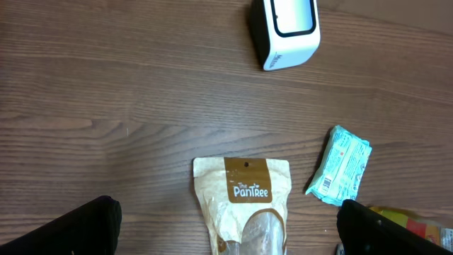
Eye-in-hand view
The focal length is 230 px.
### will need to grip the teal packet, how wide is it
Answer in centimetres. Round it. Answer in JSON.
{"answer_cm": 7}

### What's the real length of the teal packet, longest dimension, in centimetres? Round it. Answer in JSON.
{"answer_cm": 12}

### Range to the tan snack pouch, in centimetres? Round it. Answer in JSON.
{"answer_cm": 32}

